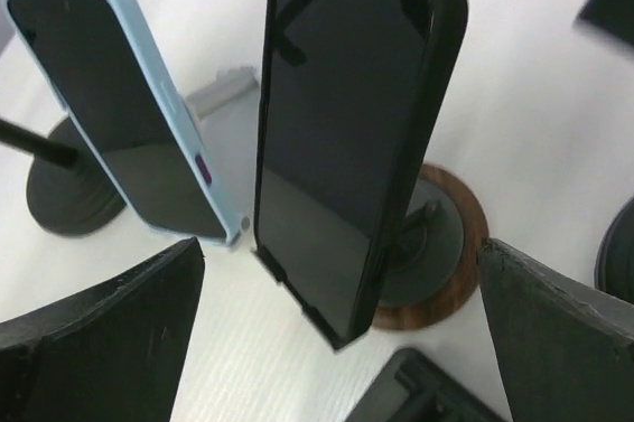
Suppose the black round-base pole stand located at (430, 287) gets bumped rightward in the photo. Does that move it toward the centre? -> No
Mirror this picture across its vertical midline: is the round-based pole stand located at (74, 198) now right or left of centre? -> Right
